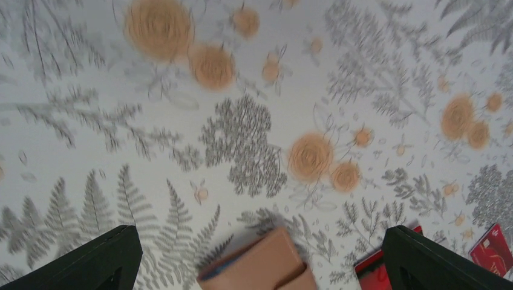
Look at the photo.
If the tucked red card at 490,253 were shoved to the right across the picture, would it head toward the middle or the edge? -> The edge
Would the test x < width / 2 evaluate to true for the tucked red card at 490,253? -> No
